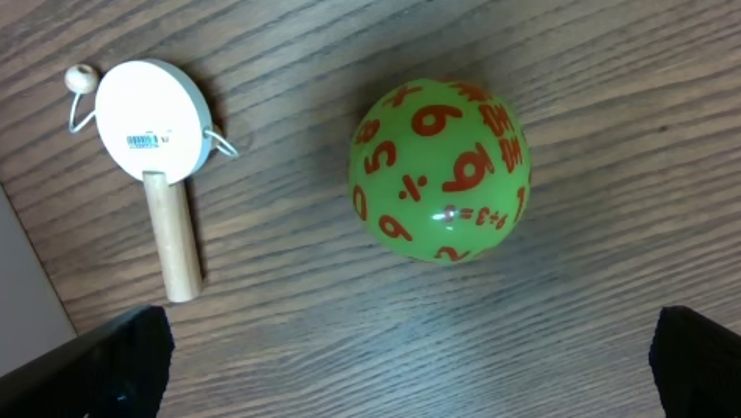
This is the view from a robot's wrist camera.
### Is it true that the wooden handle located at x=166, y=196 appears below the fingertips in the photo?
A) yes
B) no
B

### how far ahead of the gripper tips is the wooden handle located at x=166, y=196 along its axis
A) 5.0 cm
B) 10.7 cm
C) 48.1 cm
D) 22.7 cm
B

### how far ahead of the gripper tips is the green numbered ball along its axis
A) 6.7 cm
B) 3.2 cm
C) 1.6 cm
A

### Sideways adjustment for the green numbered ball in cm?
Right by 1.1 cm.

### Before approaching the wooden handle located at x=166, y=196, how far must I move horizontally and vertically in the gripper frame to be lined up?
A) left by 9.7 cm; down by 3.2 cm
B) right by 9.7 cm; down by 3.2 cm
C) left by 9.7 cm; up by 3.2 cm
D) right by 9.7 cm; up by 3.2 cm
A

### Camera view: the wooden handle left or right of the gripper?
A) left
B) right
A

